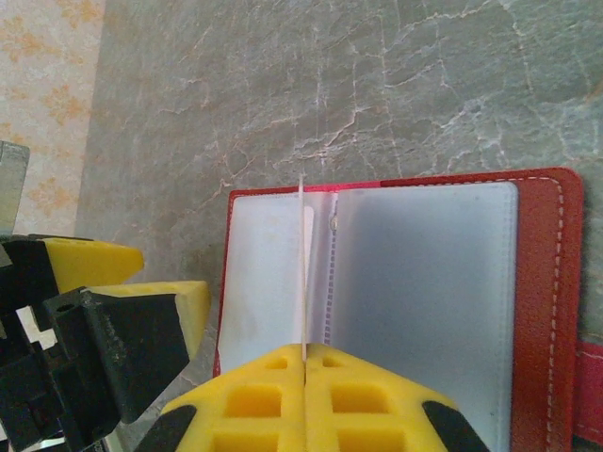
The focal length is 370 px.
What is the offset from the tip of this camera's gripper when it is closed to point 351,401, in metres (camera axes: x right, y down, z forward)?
(0.009, 0.000, -0.021)

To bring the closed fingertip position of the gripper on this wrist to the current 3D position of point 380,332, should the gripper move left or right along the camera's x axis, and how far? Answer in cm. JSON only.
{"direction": "right", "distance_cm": 2.4}

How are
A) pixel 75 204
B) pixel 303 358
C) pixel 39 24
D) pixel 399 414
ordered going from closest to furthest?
1. pixel 399 414
2. pixel 303 358
3. pixel 39 24
4. pixel 75 204

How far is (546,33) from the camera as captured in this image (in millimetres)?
97

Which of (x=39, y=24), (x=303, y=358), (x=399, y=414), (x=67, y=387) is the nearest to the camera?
(x=399, y=414)

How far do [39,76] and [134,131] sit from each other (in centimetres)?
28.4

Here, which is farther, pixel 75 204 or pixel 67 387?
pixel 75 204

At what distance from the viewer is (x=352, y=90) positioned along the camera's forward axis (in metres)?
0.148

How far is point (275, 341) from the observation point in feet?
0.522

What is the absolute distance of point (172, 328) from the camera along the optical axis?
0.168 meters

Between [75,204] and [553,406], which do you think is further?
[75,204]

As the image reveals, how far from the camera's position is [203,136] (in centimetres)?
24.9

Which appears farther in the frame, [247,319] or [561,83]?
[247,319]

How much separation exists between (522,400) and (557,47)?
0.091 meters

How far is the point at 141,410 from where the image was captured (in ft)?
0.526

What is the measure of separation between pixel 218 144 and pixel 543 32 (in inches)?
7.04

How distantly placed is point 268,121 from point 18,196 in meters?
0.119

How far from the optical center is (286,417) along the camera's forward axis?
0.198ft

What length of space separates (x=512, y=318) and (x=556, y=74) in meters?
0.064

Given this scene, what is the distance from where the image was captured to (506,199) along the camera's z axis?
0.097 meters

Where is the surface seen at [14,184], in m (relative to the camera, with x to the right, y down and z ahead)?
(-0.125, -0.017, 0.157)

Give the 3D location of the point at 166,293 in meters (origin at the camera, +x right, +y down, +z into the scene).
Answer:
(-0.063, 0.032, 0.167)

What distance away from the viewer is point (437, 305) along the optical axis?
0.108m

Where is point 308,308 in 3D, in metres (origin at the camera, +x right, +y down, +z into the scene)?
(0.001, 0.034, 0.148)

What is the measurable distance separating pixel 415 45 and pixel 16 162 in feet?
0.555

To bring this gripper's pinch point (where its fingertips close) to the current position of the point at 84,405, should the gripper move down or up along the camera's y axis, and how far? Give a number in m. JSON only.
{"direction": "down", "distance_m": 0.041}

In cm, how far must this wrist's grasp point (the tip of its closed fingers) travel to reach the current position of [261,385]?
2.4
